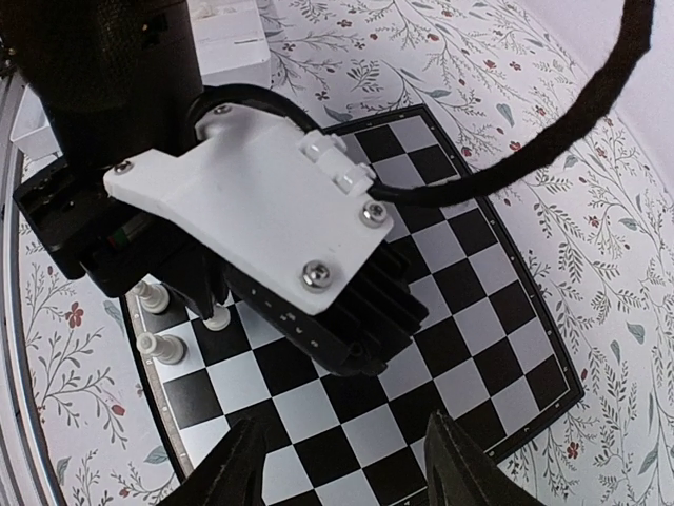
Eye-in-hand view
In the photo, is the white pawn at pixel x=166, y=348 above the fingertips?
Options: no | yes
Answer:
yes
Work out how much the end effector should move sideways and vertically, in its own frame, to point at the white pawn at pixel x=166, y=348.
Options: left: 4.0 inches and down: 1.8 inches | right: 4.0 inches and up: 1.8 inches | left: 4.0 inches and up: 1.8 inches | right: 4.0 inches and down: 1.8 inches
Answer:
left: 4.0 inches and down: 1.8 inches
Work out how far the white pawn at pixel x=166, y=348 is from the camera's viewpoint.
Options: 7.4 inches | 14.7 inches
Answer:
7.4 inches
